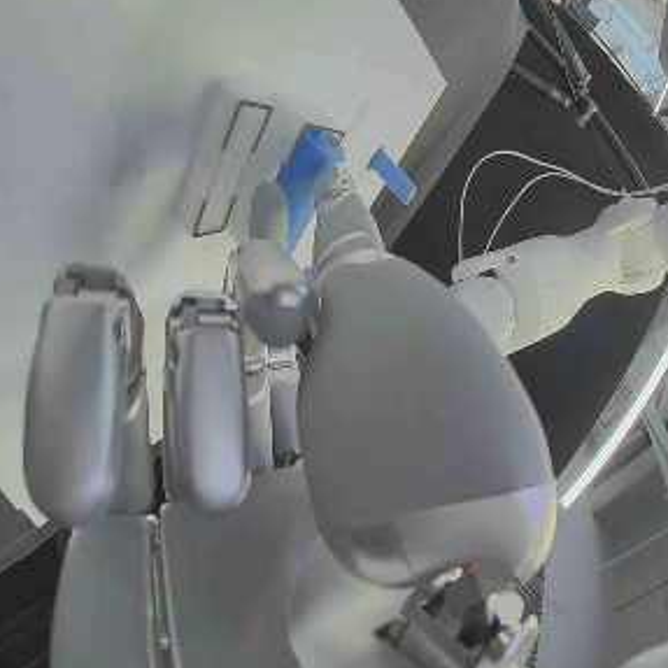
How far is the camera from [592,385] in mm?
853

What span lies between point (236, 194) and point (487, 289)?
326mm

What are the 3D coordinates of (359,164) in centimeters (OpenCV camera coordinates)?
(2.1, -10.8, 23.3)

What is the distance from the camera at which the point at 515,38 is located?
15.26 inches

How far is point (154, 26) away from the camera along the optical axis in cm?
6.0

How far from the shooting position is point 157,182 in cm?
10.0

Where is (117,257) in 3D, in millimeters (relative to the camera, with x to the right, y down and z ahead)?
(-89, -23, 108)

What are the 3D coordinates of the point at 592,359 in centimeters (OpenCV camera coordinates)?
(85.0, 9.7, 84.0)

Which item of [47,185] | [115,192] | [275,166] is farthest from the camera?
[275,166]

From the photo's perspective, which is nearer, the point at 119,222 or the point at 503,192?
the point at 119,222

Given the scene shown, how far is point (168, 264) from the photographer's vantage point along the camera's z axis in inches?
5.49

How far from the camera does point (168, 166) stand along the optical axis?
9.9 centimetres

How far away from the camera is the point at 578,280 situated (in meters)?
0.355

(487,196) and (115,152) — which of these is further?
(487,196)

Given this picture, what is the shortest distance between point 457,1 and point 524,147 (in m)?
0.541

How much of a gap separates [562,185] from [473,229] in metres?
0.227

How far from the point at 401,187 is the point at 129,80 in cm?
20.5

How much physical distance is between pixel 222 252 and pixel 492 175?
671mm

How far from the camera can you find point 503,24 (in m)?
0.284

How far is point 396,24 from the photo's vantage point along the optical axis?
142 mm

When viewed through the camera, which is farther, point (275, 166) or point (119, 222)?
point (275, 166)

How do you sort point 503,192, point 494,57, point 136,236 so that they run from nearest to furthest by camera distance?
1. point 136,236
2. point 494,57
3. point 503,192

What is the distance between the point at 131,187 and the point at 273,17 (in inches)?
2.82
